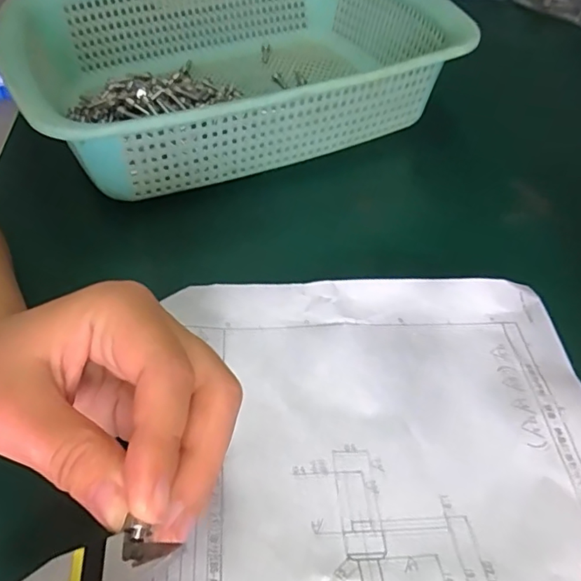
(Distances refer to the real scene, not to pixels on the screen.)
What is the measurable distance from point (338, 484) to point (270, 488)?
0.029m

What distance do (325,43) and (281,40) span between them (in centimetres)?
4.1

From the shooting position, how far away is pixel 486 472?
0.239 m

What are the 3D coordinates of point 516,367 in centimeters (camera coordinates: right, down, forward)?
(11.3, 3.8, 27.2)

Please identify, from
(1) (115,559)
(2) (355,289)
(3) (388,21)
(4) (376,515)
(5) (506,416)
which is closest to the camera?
(1) (115,559)

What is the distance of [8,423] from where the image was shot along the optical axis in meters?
0.160

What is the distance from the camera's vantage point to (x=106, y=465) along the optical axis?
0.157 metres

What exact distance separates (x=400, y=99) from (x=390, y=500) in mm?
254

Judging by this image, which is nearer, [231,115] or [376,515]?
[376,515]

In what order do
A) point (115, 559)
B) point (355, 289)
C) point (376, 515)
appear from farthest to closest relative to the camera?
point (355, 289)
point (376, 515)
point (115, 559)

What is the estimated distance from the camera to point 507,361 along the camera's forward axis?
27.4cm

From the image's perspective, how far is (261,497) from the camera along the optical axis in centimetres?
22.4

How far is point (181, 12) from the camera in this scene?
0.424 metres

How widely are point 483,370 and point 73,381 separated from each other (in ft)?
0.632

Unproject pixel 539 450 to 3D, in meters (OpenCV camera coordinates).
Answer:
(0.111, 0.071, 0.245)

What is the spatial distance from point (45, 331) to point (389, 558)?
15.3 cm

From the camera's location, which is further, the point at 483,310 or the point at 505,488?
the point at 483,310

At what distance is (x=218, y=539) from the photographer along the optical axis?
8.25 inches

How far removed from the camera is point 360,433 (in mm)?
247

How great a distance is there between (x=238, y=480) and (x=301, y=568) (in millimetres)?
41

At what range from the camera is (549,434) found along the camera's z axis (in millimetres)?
250

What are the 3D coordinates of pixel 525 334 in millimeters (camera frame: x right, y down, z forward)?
(124, 23, 286)

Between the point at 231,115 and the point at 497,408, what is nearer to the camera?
the point at 497,408
